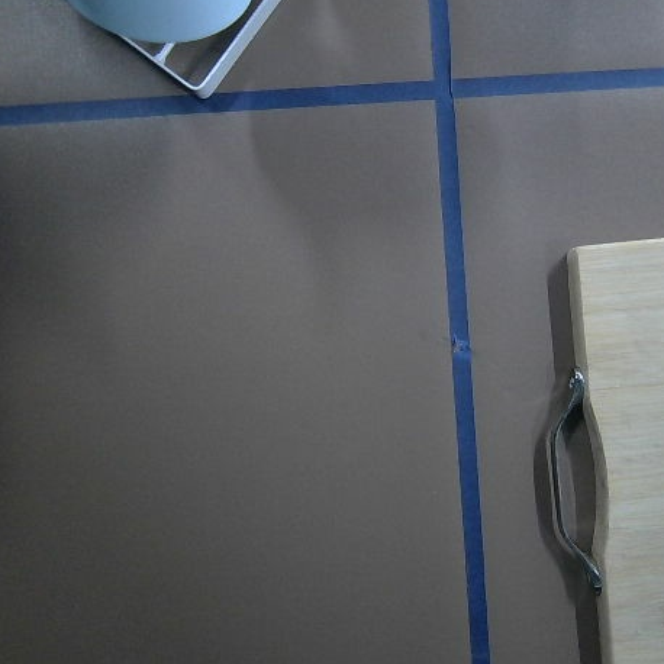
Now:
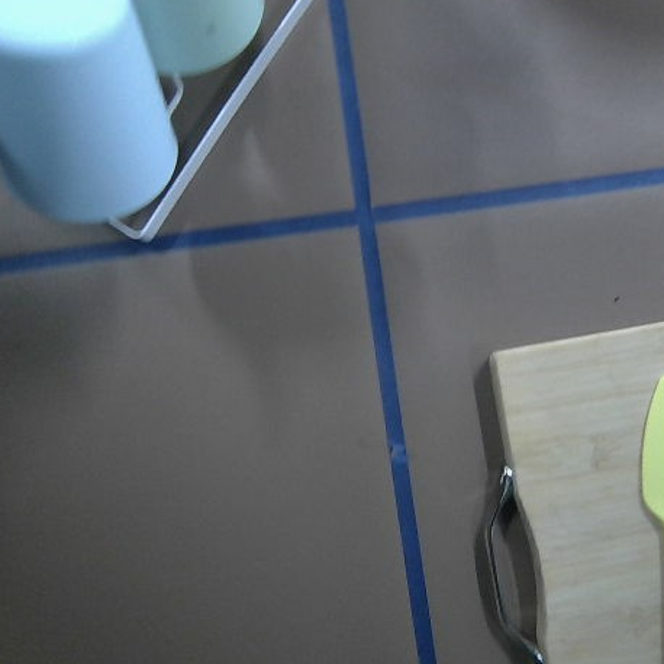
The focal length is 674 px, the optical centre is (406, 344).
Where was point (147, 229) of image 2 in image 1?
[205, 84]
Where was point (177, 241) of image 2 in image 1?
[237, 100]
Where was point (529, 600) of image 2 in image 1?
[588, 514]
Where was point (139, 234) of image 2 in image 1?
[197, 87]
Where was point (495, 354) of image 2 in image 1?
[575, 249]
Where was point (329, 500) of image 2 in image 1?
[385, 393]
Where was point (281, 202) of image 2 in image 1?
[354, 66]
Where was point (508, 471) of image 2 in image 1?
[578, 376]
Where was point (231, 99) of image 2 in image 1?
out of view
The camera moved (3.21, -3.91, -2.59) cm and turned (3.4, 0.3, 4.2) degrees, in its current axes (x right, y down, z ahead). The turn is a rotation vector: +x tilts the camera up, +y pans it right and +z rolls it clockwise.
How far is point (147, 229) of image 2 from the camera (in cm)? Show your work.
Same point in image 1: (205, 84)
Lens distortion: small
With the camera's turn undone = (205, 84) rotated by (-3.4, -0.3, -4.2) degrees = (189, 144)
Disparity in y = 144 - 229 = -85 px
Pixels from centre = 144 - 344 = -200 px
Depth = (focal length * move down - pixels from centre * move ahead) / disparity = (674 * (-3.91) - (-200) * (-2.59)) / (-85) = (-2635.34 - 518) / (-85) = -3153.34 / (-85) = 37.1 cm
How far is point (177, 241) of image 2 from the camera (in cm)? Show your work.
Same point in image 1: (237, 100)
Lens distortion: small
With the camera's turn undone = (237, 100) rotated by (-3.4, -0.3, -4.2) degrees = (221, 157)
Disparity in y = 157 - 241 = -84 px
Pixels from centre = 157 - 344 = -187 px
Depth = (focal length * move down - pixels from centre * move ahead) / disparity = (674 * (-3.91) - (-187) * (-2.59)) / (-84) = (-2635.34 - 484.33) / (-84) = -3119.67 / (-84) = 37.1 cm
